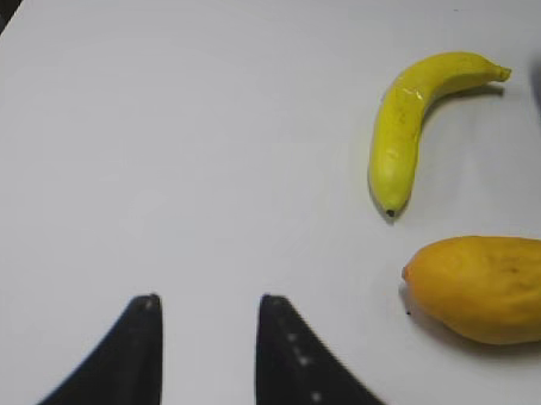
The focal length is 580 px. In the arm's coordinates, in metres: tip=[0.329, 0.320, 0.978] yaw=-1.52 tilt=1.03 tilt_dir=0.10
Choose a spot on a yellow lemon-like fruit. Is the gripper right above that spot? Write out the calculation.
Yellow lemon-like fruit: pixel (498, 290)
Spot straight below the gripper: below the picture
Error right in the picture ≈ 0.136 m
Error up in the picture ≈ 0.093 m
Picture right, in the arm's axes = (cos(yaw), sin(yaw)) = (cos(-1.52), sin(-1.52)) = (0.051, -0.999)
Picture up, in the arm's axes = (-sin(yaw), cos(yaw)) = (0.999, 0.051)
Move = error right × picture right + error up × picture up = 0.136 × (0.051, -0.999) + 0.093 × (0.999, 0.051) = (0.100, -0.131) m
Target = tip + move = (0.329, 0.320) + (0.100, -0.131) = (0.429, 0.189) m
Length of the move = √(0.100² + (-0.131)²) = 0.165 m
Lined up (within 0.02 m)? 0.165 ≥ 0.02, so no
